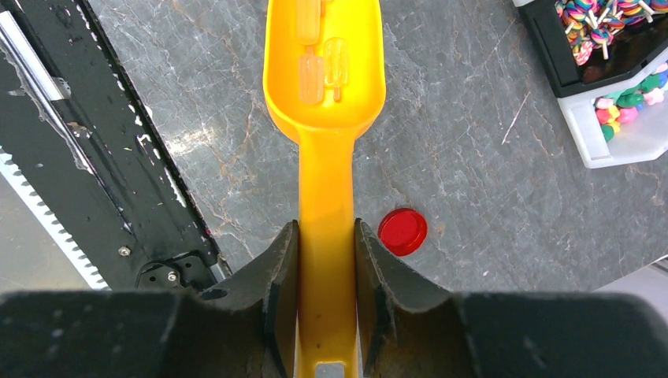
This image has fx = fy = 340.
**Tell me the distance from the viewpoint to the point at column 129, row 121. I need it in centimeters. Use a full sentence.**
The point at column 129, row 121 appears at a camera distance of 31.4 cm.

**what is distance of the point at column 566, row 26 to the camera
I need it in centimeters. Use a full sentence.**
The point at column 566, row 26 sits 35.5 cm from the camera.

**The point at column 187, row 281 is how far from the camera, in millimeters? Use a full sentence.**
The camera sees the point at column 187, row 281 at a depth of 382 mm.

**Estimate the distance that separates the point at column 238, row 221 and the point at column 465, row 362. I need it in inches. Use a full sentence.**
The 3D distance between the point at column 238, row 221 and the point at column 465, row 362 comes to 14.4 in.

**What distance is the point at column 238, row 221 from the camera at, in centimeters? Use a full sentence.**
The point at column 238, row 221 lies at roughly 37.9 cm from the camera.

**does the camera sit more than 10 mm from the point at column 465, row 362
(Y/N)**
Y

